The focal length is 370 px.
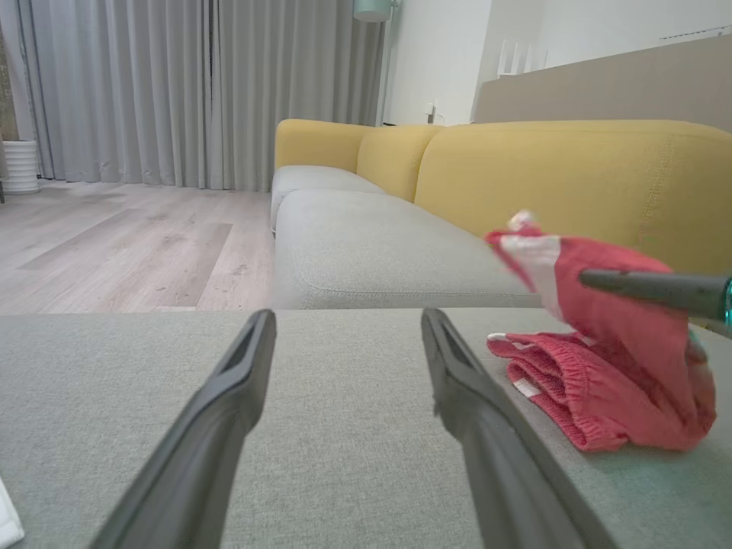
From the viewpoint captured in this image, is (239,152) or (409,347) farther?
(239,152)

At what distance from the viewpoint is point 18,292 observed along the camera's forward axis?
116.0 centimetres

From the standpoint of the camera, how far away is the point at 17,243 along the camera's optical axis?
5.198 feet

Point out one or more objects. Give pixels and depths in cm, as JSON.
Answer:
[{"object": "red garment", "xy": [620, 366], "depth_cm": 28.0}, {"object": "yellow sofa", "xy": [584, 174], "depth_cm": 80.5}]

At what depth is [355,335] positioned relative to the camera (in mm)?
394

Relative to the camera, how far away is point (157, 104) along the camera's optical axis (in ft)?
10.410

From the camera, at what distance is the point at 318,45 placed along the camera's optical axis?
3.349 meters

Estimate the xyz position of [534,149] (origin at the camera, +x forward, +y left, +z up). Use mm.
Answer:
(978, -427, 319)

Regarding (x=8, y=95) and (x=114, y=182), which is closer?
(x=8, y=95)

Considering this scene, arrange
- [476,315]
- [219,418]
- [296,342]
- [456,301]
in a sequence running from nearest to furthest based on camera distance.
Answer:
1. [219,418]
2. [296,342]
3. [476,315]
4. [456,301]

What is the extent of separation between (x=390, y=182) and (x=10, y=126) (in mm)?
2696

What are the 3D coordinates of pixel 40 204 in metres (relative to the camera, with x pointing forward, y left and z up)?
(2.281, 2.122, 0.460)

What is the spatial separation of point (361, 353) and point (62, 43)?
401.2cm

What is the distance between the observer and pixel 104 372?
0.286m

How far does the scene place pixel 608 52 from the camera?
1457mm

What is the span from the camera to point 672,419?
0.264 metres

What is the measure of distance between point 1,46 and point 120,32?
913mm

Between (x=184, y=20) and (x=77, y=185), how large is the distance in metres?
1.649
